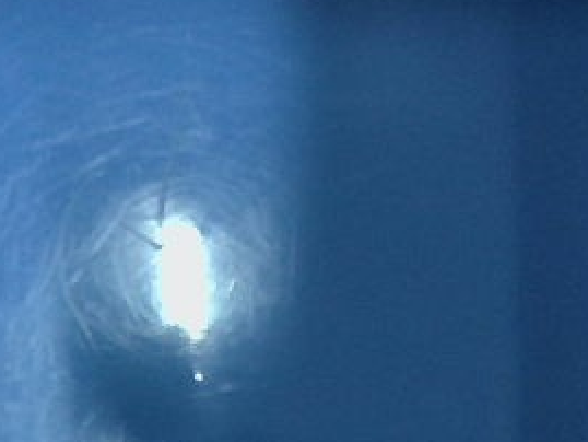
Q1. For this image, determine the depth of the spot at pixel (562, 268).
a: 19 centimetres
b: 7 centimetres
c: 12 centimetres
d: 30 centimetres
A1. a

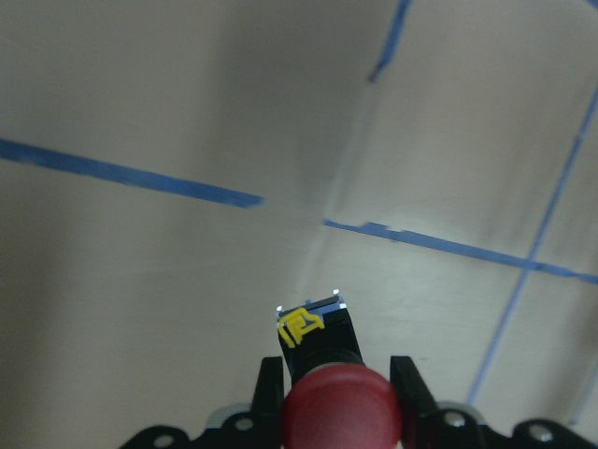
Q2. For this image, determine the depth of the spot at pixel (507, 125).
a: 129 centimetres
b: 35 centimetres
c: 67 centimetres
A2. b

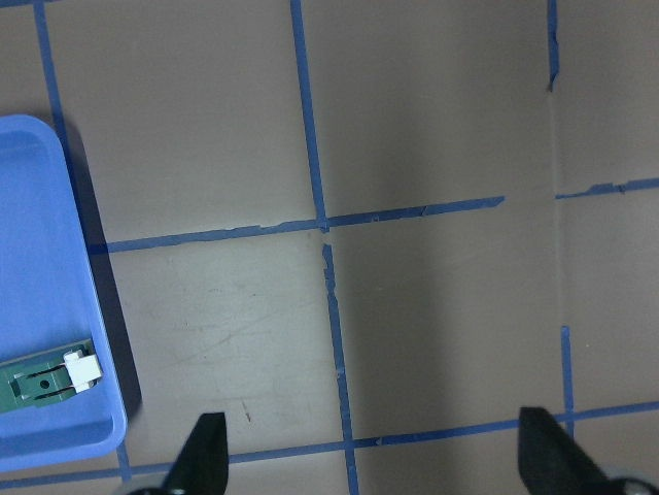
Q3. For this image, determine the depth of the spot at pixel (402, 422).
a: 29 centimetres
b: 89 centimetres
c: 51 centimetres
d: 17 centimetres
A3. c

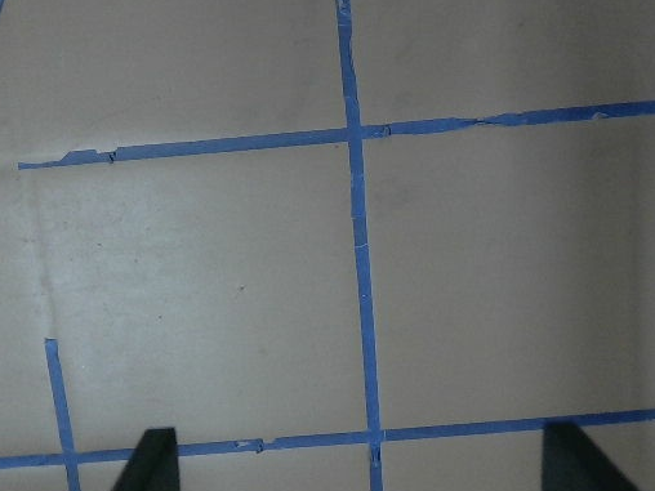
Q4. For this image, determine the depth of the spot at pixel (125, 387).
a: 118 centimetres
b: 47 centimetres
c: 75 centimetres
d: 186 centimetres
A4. b

